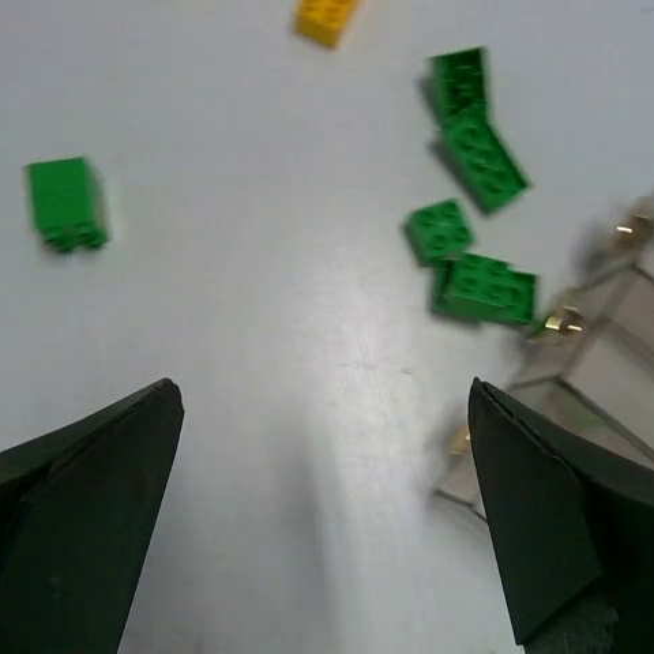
Q: Suppose the image is cut in two down the middle and only the left piece is saved. Is the dark green lego near column 63, row 187 in the saved piece?
(A) yes
(B) no
A: (A)
Q: Scanning the picture right to left like Arabic text, which would you reach first, the dark green lego near column 63, row 187 or the dark green brick near column 489, row 170?
(A) the dark green lego
(B) the dark green brick
A: (B)
